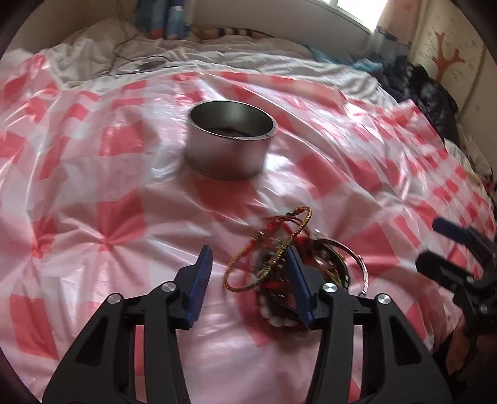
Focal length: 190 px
How much jaw opening does the round metal tin require? -> 8.4 centimetres.
